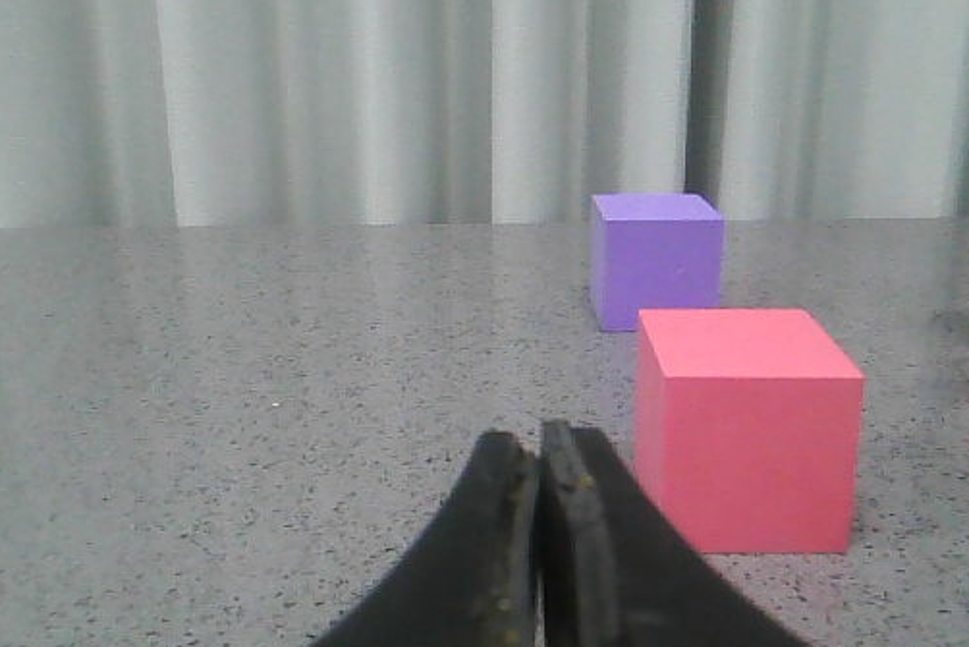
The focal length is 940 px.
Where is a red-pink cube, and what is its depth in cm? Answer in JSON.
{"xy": [751, 396], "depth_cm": 28.5}
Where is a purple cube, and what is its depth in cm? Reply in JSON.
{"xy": [657, 244], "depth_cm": 47.9}
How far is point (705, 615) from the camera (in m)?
0.072
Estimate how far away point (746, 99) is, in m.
0.705
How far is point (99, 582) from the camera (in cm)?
28.8
